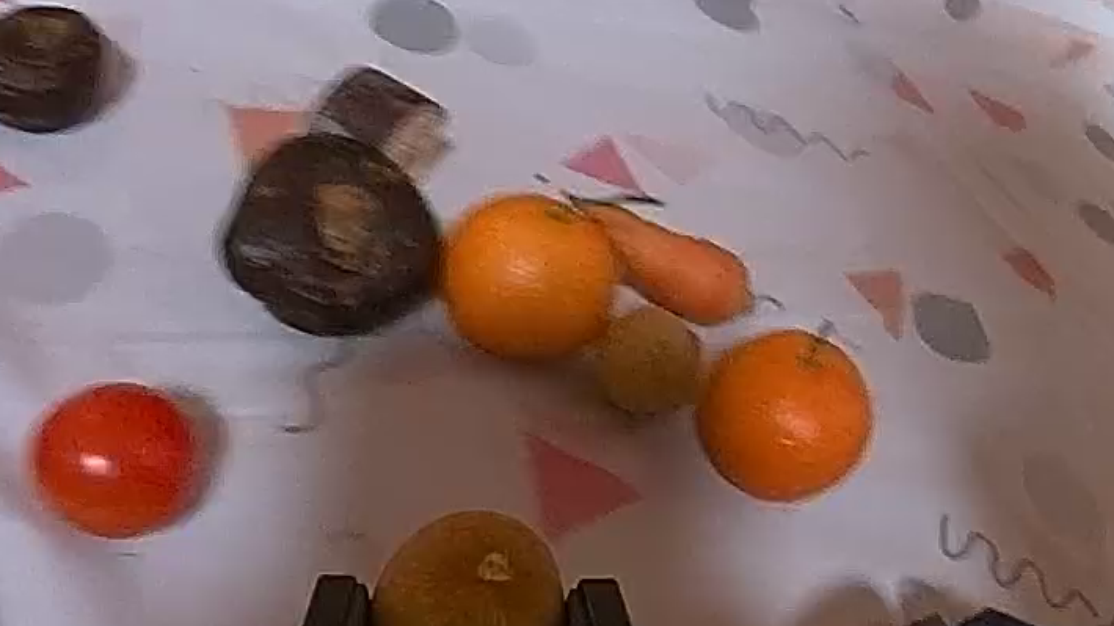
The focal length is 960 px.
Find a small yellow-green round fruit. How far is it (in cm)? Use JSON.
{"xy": [465, 598], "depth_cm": 11.2}
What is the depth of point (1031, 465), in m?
0.243
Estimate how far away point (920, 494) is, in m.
0.225
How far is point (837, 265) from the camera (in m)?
0.285
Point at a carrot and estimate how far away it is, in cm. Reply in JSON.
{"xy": [683, 272], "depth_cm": 23.7}
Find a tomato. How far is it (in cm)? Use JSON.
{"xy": [116, 457], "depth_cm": 15.9}
